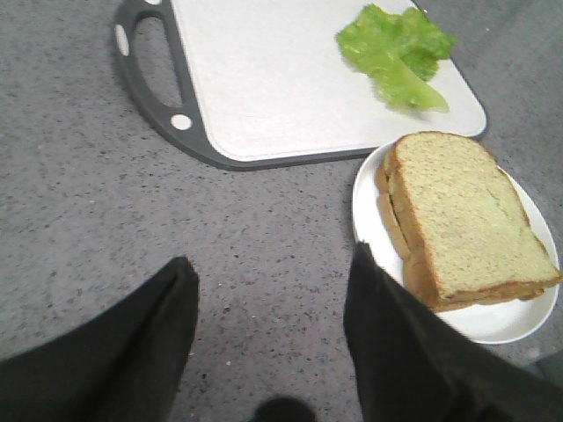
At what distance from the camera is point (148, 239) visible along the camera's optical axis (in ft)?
0.97

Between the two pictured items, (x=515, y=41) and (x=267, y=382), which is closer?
(x=267, y=382)

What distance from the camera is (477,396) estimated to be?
6.3 cm

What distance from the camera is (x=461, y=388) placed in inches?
2.64

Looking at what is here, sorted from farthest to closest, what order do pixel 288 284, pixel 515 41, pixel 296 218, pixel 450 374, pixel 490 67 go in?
1. pixel 515 41
2. pixel 490 67
3. pixel 296 218
4. pixel 288 284
5. pixel 450 374

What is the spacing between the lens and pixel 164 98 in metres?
0.36

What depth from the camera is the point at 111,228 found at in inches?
11.51

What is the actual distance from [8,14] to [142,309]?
38.6 centimetres

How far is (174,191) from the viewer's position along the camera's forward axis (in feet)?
1.05

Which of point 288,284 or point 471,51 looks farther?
point 471,51

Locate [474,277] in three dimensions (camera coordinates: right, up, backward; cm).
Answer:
(13.5, -6.0, -30.5)

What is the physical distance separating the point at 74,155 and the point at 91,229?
62 millimetres

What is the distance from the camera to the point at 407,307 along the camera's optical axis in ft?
0.30

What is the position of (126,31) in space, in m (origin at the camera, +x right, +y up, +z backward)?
(-0.131, 0.135, -0.365)

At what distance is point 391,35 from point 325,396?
14.27 inches

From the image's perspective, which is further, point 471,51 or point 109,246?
point 471,51

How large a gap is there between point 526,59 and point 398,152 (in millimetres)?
337

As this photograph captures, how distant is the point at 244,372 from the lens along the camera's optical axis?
26.8 cm

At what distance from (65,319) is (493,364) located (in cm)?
24.9

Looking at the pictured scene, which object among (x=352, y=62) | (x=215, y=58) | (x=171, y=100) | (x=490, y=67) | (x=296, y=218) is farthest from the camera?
(x=490, y=67)

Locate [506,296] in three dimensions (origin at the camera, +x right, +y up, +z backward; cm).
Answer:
(16.8, -7.9, -32.6)

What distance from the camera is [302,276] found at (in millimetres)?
313

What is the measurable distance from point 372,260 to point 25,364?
0.08m
